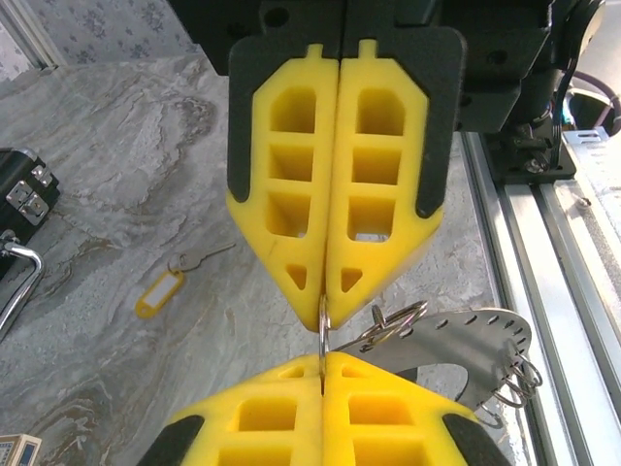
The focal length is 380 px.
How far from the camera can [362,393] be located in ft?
0.234

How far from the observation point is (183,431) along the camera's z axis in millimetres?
60

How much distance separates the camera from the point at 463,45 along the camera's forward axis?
79 millimetres

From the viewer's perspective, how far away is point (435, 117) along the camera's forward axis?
3.20 inches

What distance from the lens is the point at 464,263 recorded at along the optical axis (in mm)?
298

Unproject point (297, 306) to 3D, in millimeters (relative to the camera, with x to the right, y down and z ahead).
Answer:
(-4, 17, 90)

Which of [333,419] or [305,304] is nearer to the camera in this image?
[333,419]

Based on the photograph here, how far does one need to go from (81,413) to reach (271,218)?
0.857ft

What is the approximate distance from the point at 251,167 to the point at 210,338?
0.227 m

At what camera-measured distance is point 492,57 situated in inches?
4.28

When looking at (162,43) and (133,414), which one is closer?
(133,414)

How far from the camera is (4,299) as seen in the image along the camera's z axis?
33.5cm

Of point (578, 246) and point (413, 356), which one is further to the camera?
point (578, 246)

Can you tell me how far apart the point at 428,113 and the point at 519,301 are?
0.240 metres

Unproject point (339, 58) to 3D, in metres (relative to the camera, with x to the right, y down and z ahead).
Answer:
(0.005, -0.039, 0.086)

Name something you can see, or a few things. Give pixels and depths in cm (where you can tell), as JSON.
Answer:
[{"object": "keyring", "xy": [322, 328]}, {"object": "curved metal strip", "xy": [456, 344], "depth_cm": 12.7}, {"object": "yellow tag", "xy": [160, 291], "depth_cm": 31.8}]

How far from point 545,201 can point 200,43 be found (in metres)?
0.320

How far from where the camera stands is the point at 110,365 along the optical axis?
28.2 centimetres
